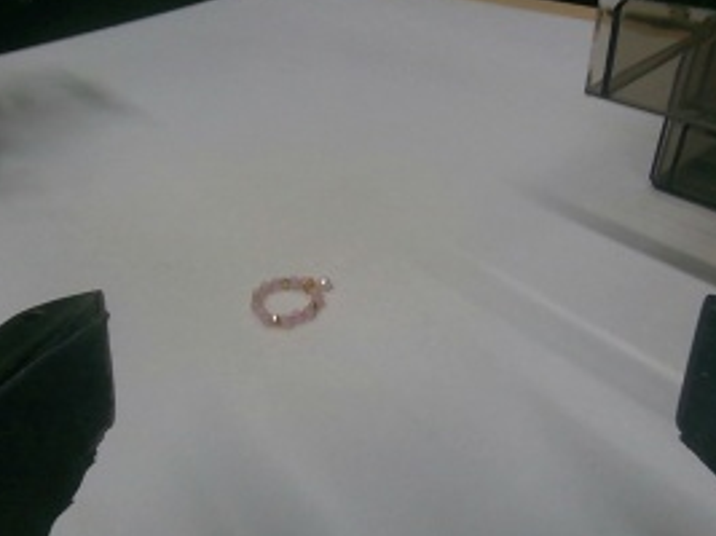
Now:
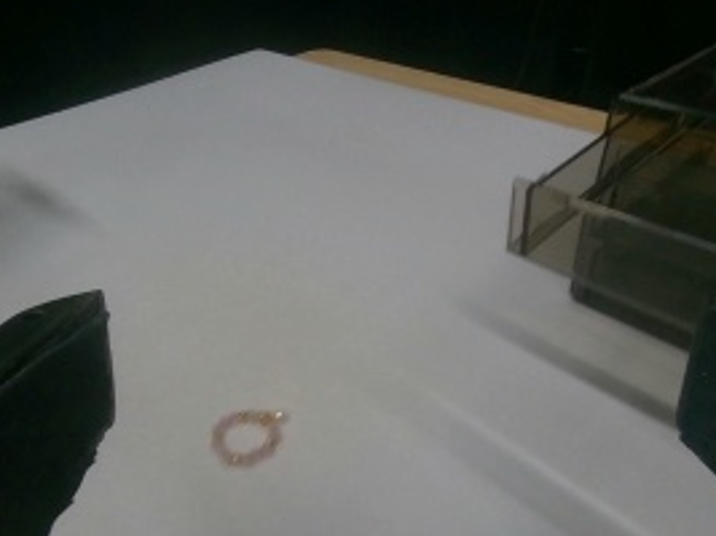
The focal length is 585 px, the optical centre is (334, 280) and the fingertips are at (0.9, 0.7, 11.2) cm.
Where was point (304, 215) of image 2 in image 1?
[361, 112]
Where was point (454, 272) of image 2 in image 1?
[519, 161]
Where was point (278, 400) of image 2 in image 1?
[322, 269]
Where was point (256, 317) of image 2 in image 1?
[304, 197]
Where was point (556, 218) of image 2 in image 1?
[645, 63]
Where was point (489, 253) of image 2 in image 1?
[559, 143]
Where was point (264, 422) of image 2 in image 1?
[306, 288]
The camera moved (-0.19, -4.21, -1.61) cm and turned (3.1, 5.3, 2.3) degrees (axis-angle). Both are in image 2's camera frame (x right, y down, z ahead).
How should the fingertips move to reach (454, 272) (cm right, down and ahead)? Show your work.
Match in image 1: (519, 161)
Lens distortion: small
Without the rotation = (519, 161) rotated by (-3.1, -5.3, -2.3) degrees = (455, 190)
Parallax in y = 190 - 272 = -82 px
Pixels from centre = 190 - 280 = -90 px
Depth = (focal length * move down - pixels from centre * move ahead) / parallax = (585 * (-4.21) - (-90) * (-1.61)) / (-82) = (-2462.85 - 144.9) / (-82) = -2607.75 / (-82) = 31.8 cm
Right of the camera = (x - centre x) * depth / focal length = (454 - 334) * 31.8 / 585 = 6.5 cm
Down from the camera = (y - centre y) * depth / focal length = (272 - 280) * 31.8 / 585 = -0.4 cm
Offset = (right, down, depth) - fingertips = (6.5, -0.4, 31.8) - (0.9, 0.7, 11.2) = (5.6, -1.1, 20.6) cm
If I closed now, would that point be between the fingertips? no
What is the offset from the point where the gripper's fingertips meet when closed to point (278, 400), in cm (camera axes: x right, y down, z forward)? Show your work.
Match in image 1: (322, 269)
Lens distortion: small
Without the rotation = (322, 269) rotated by (-3.1, -5.3, -2.3) degrees = (268, 302)
Parallax in y = 302 - 400 = -98 px
Pixels from centre = 302 - 280 = 22 px
Depth = (focal length * move down - pixels from centre * move ahead) / parallax = (585 * (-4.21) - 22 * (-1.61)) / (-98) = (-2462.85 - (-35.42)) / (-98) = -2427.43 / (-98) = 24.8 cm
Right of the camera = (x - centre x) * depth / focal length = (278 - 334) * 24.8 / 585 = -2.4 cm
Down from the camera = (y - centre y) * depth / focal length = (400 - 280) * 24.8 / 585 = 5.1 cm
Offset = (right, down, depth) - fingertips = (-2.4, 5.1, 24.8) - (0.9, 0.7, 11.2) = (-3.3, 4.4, 13.6) cm
If I closed now, would that point be between the fingertips? no
